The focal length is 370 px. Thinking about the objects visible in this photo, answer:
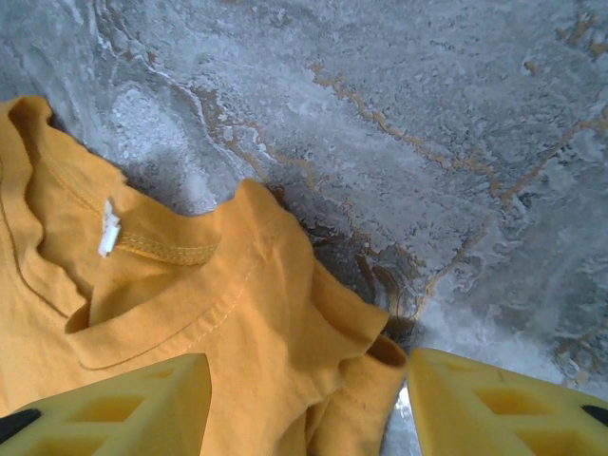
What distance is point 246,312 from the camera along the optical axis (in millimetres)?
125

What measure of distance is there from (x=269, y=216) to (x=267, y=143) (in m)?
0.029

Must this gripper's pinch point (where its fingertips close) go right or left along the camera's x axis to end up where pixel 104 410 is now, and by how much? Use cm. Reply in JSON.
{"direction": "left", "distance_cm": 4.0}

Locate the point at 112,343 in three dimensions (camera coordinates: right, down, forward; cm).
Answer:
(-7.5, 4.5, 14.3)

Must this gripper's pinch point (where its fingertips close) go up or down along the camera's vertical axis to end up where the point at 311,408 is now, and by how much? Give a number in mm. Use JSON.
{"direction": "down", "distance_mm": 25}

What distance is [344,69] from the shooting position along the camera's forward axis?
0.388 ft

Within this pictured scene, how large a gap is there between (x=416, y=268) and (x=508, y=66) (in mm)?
61

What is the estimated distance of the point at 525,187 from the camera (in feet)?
0.320

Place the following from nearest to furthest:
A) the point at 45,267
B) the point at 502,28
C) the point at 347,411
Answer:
the point at 502,28
the point at 347,411
the point at 45,267

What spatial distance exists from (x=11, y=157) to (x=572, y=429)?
0.267 meters

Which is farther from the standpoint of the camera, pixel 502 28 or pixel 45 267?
pixel 45 267

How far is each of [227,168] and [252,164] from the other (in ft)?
0.040

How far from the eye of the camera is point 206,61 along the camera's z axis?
0.146 metres

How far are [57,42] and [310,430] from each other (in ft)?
0.734

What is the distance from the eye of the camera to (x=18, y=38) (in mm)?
211

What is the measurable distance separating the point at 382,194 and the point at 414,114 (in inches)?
1.01

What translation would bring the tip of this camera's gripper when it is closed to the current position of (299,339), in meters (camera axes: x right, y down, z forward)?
(-0.003, -0.001, 0.020)

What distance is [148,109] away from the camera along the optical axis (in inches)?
6.52

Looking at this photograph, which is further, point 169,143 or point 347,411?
point 169,143

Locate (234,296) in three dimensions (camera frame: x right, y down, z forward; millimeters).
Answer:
(-25, 24, 129)

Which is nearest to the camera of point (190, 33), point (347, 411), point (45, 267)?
point (347, 411)

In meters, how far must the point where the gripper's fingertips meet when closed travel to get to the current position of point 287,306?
0.025

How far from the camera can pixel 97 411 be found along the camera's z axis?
2.78 inches

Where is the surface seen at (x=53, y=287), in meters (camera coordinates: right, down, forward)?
(-0.140, 0.033, 0.204)

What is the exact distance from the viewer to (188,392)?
79mm

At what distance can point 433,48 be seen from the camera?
10.4 centimetres
